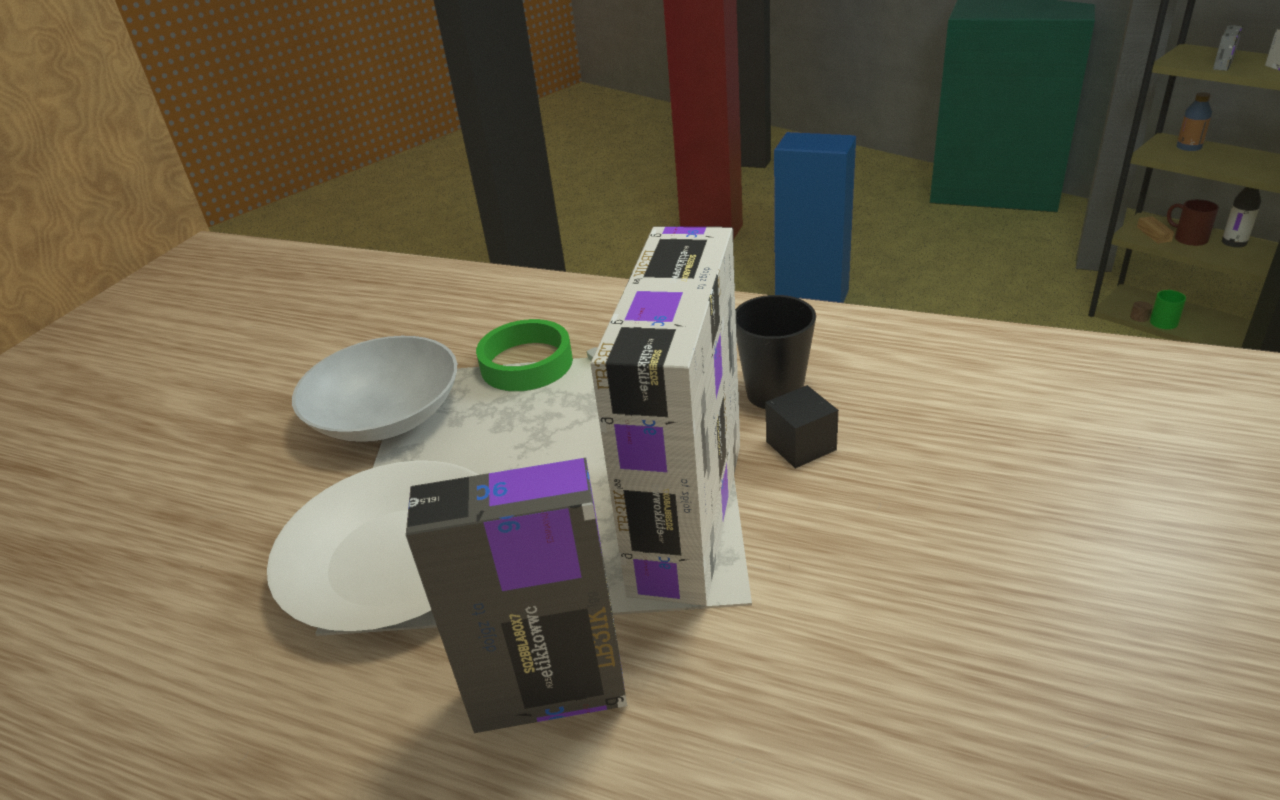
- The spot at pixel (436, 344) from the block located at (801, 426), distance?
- Around 36.2 centimetres.
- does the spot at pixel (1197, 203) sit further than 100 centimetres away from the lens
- yes
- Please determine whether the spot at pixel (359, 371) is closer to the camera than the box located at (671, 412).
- no
